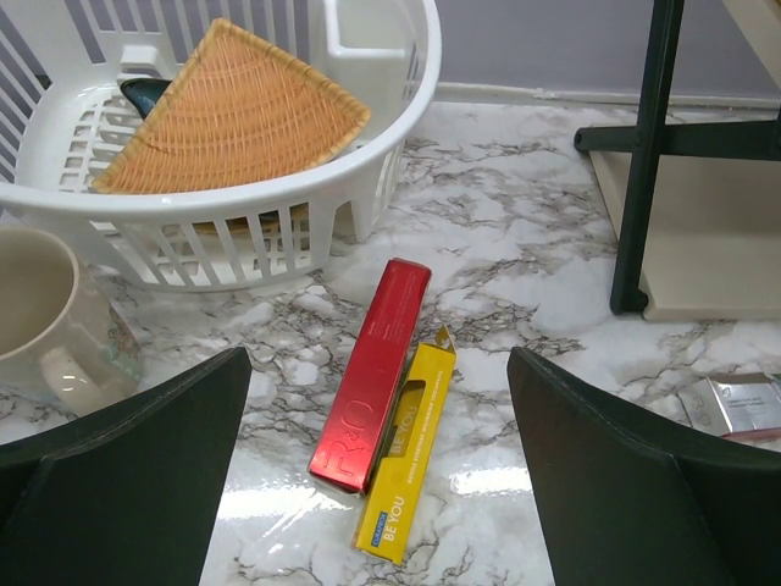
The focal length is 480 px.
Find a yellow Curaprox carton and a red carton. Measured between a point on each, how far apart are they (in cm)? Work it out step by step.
Yellow Curaprox carton: at (388, 509), depth ≈ 32.9 cm
Red carton: at (350, 440), depth ≈ 34.0 cm
Difference across the image ≈ 5.3 cm
Depth difference = 34.0 − 32.9 = 1.1 cm
Total distance = √(difference across the image² + depth difference²) = √(5.3² + 1.1²) = 5.4 cm
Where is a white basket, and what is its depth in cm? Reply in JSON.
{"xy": [64, 131], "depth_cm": 49.5}
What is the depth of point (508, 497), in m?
0.376
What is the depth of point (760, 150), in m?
0.301
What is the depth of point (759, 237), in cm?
49.3
